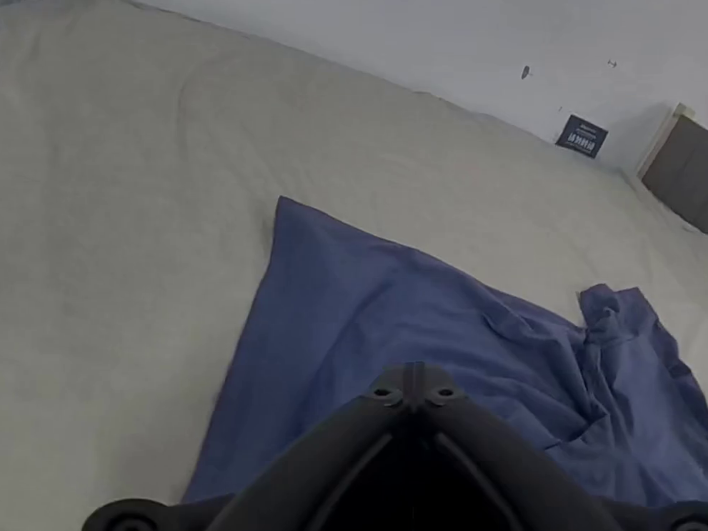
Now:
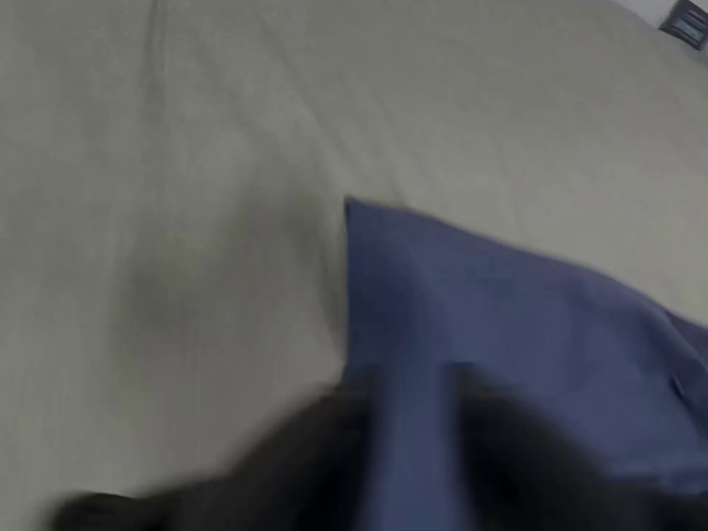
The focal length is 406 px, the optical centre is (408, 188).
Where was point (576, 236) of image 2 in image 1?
[409, 240]
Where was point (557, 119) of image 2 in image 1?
[414, 185]
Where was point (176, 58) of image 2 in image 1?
[180, 129]
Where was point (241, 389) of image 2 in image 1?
[193, 261]
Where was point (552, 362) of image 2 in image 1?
[373, 286]
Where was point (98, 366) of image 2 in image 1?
[122, 241]
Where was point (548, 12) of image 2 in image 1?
[435, 129]
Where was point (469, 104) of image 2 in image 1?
[350, 171]
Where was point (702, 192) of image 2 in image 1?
[543, 237]
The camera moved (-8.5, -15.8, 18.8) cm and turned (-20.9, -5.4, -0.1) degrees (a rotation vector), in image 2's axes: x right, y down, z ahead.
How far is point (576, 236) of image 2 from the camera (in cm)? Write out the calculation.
Match in image 1: (409, 240)
Lens distortion: too large to triangulate
Depth by eye: about 30.7 cm
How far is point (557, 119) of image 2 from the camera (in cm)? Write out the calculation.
Match in image 1: (414, 185)
Lens distortion: too large to triangulate
Depth by eye: about 39.3 cm
